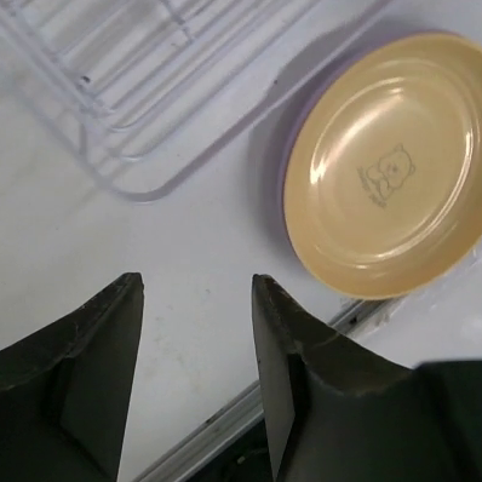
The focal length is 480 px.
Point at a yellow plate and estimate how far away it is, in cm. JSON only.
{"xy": [401, 165], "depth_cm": 36.0}
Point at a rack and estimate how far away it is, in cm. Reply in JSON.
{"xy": [149, 46], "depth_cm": 27.7}
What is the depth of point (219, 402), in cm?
43.2
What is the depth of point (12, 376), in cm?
7.2
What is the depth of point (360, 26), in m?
0.314
